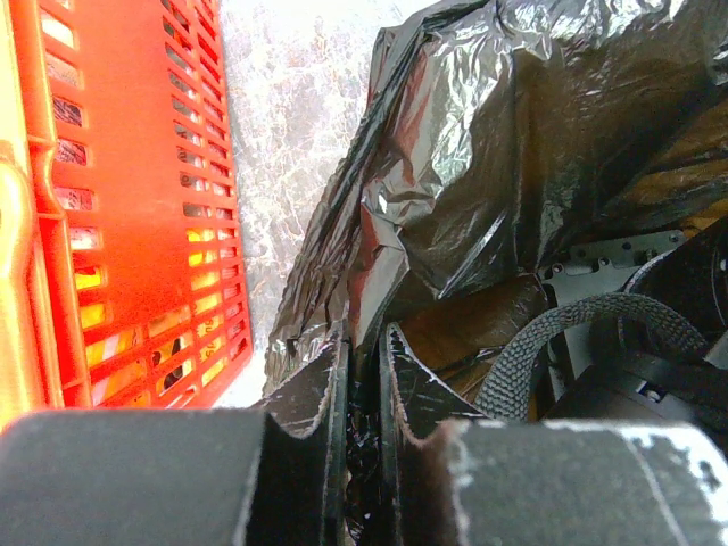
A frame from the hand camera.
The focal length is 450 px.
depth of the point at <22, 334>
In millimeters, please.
131 mm.
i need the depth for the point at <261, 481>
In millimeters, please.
31 mm.
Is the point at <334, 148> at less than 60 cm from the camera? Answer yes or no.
Yes.
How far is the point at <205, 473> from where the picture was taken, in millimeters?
31 mm.
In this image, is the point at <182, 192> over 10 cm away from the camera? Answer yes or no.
Yes.
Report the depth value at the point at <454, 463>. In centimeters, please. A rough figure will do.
3 cm.
